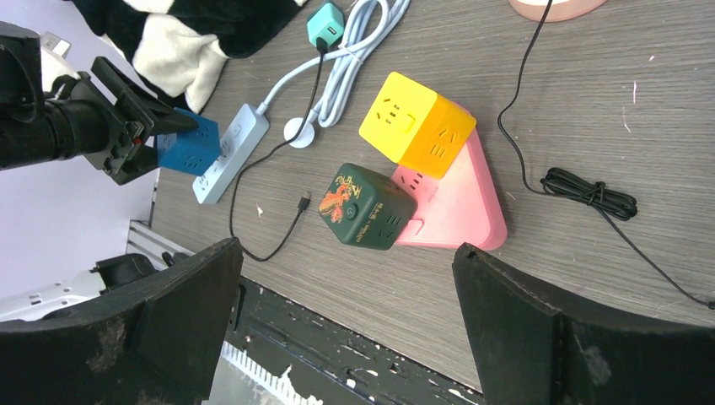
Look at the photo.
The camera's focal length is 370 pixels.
Operator: To reach the yellow cube adapter, which way would the blue block at (187, 149) need to slide across the image, right or left?
Robot: right
Operator: From the camera's view, does the green cube at (366, 208) sit to the right or to the left of the blue block at (187, 149)?
Robot: right
Operator: hand right of the white power strip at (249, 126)?
Robot: yes
Operator: To reach the yellow cube adapter, which is stationary, would the blue block at (187, 149) move closer to the camera or farther from the camera?
Robot: closer
Operator: The green cube at (366, 208) is fixed. To meet it, should the white power strip go farther from the camera or closer to the camera? Reply with one of those two words.
Robot: closer
Operator: Toward the green cube at (366, 208), does the yellow cube adapter need to move up or down in the image?
Robot: down
